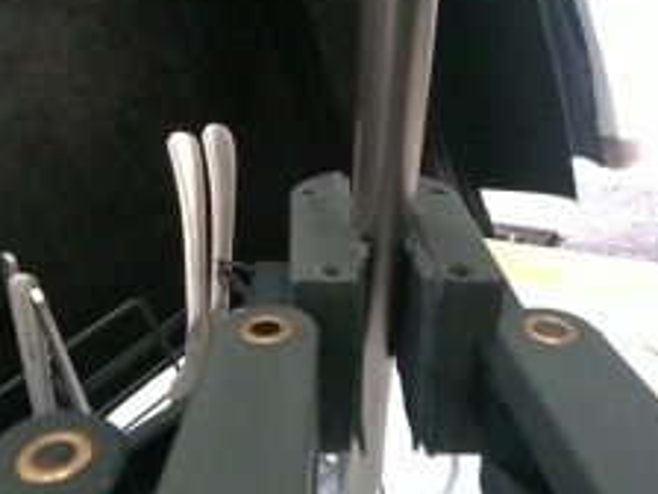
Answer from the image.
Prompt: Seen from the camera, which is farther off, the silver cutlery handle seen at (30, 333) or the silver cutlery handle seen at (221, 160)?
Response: silver cutlery handle seen at (221, 160)

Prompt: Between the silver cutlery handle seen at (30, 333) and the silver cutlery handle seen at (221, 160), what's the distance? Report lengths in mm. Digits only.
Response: 140

